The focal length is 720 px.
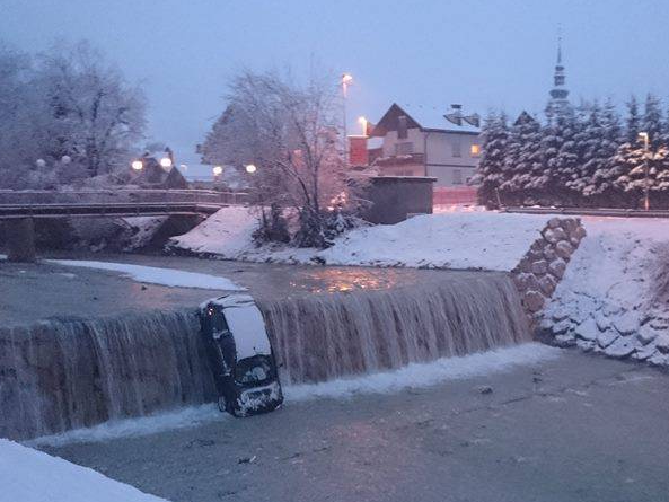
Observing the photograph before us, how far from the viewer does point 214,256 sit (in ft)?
108

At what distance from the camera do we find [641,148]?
121 ft

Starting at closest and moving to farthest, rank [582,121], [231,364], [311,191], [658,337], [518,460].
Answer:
[518,460] < [231,364] < [658,337] < [311,191] < [582,121]

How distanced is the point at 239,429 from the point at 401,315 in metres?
5.71

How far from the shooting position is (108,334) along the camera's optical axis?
13110 millimetres

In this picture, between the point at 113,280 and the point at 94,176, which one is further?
the point at 94,176

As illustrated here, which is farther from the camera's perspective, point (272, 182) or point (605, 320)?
point (272, 182)

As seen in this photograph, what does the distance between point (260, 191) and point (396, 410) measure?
63.0 ft

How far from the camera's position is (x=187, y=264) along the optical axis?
30341 millimetres

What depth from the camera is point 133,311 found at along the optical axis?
46.4 ft

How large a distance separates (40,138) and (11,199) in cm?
1008

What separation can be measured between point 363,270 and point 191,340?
37.0 ft

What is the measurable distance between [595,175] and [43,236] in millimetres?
30149

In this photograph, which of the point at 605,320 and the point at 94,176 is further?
the point at 94,176

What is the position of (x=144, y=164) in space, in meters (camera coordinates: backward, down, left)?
(-54.15, -6.29, 13.63)

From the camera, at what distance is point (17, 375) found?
12027mm

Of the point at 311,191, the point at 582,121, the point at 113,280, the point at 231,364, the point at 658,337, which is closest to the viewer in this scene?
the point at 231,364

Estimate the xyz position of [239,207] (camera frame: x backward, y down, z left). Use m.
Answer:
(-37.09, -2.21, 4.73)

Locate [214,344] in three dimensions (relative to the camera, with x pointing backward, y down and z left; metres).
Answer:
(-13.09, 1.67, 2.11)

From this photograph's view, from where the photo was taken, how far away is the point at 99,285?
821 inches

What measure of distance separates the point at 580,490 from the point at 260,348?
6.11 meters

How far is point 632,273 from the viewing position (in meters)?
19.2

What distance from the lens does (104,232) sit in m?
39.8
